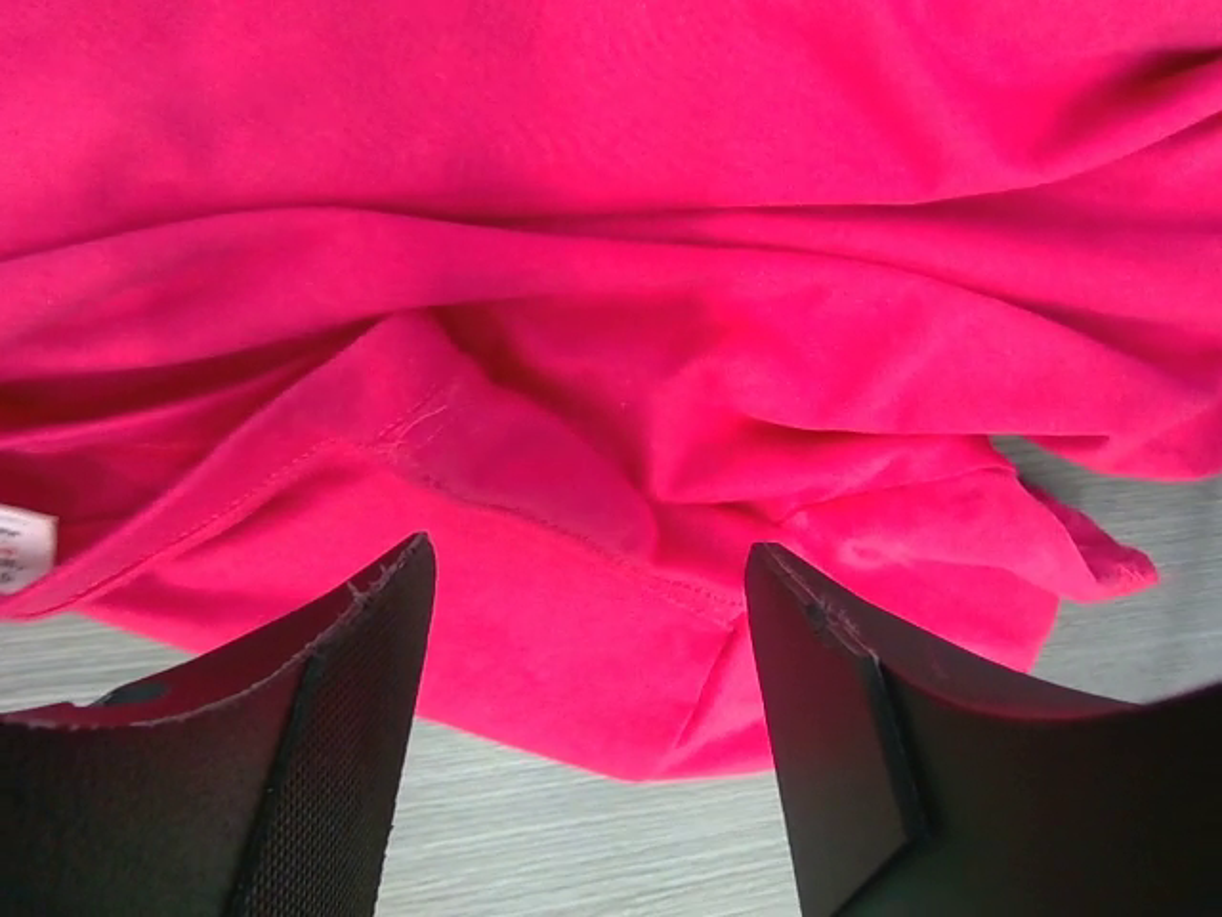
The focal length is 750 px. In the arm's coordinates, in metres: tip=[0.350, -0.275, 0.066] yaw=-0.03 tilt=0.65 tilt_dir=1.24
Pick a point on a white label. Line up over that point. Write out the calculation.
White label: at (27, 533)
Going straight down, the gripper lands at: (569, 506)
Offset right in the image: about -0.120 m
Offset up in the image: about -0.002 m
Image right, in the arm's axes = (cos(yaw), sin(yaw)) = (cos(-0.03), sin(-0.03)) = (1.000, -0.030)
Image up, in the arm's axes = (-sin(yaw), cos(yaw)) = (0.030, 1.000)
Move = offset right * image right + offset up * image up = -0.120 * (1.000, -0.030) + (-0.002) * (0.030, 1.000) = (-0.120, 0.002) m
Target = tip + move = (0.350, -0.275) + (-0.120, 0.002) = (0.230, -0.273) m
Distance to move = sqrt((-0.120)^2 + 0.002^2) = 0.120 m
Lined up before moving (within 0.02 m)? 0.120 >= 0.02, so no
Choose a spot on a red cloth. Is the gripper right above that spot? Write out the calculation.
Red cloth: at (604, 295)
Going straight down, the gripper lands at: (569, 506)
Offset right in the image: about 0.010 m
Offset up in the image: about 0.049 m
Image right, in the arm's axes = (cos(yaw), sin(yaw)) = (cos(-0.03), sin(-0.03)) = (1.000, -0.030)
Image up, in the arm's axes = (-sin(yaw), cos(yaw)) = (0.030, 1.000)
Move = offset right * image right + offset up * image up = 0.010 * (1.000, -0.030) + 0.049 * (0.030, 1.000) = (0.011, 0.049) m
Target = tip + move = (0.350, -0.275) + (0.011, 0.049) = (0.361, -0.226) m
Distance to move = sqrt(0.011^2 + 0.049^2) = 0.050 m
Lined up (within 0.02 m)? 0.050 >= 0.02, so no
